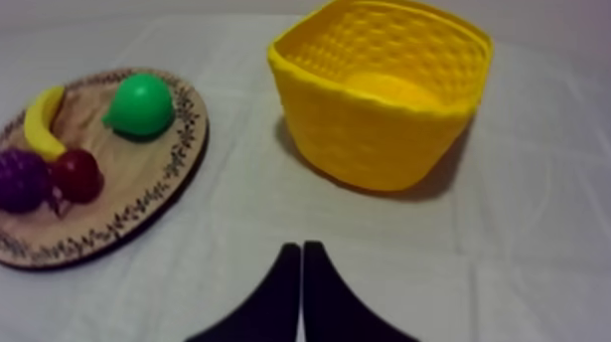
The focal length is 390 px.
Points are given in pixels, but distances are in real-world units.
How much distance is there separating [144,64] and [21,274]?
1.099ft

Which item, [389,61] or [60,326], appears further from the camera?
[389,61]

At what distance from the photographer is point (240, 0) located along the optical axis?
58.7cm

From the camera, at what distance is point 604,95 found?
18.55 inches

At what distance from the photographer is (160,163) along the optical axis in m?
0.34

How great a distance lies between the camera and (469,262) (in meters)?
0.29

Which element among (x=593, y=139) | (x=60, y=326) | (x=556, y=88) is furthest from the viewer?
(x=556, y=88)

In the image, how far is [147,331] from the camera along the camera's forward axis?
24.2 cm

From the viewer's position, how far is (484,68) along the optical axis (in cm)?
31.4

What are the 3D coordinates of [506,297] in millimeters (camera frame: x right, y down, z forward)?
(159, 102, 266)

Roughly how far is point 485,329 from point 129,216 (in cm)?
29.6

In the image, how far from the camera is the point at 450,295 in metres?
0.27

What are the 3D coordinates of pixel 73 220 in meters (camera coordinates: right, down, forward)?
(-0.208, 0.044, 0.299)

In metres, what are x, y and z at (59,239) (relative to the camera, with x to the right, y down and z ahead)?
(-0.213, 0.059, 0.281)

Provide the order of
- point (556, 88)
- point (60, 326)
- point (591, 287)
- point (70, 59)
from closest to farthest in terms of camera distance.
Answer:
point (60, 326) < point (591, 287) < point (556, 88) < point (70, 59)

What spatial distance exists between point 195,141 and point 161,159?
37 mm

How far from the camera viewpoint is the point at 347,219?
31.9cm

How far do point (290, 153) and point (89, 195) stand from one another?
0.20 metres

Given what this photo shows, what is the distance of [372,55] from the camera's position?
0.45m

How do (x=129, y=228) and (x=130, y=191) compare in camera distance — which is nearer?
(x=129, y=228)

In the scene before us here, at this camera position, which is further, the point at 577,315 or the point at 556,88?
the point at 556,88

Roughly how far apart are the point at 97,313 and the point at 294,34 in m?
0.29

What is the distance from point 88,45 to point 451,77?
55.2 cm
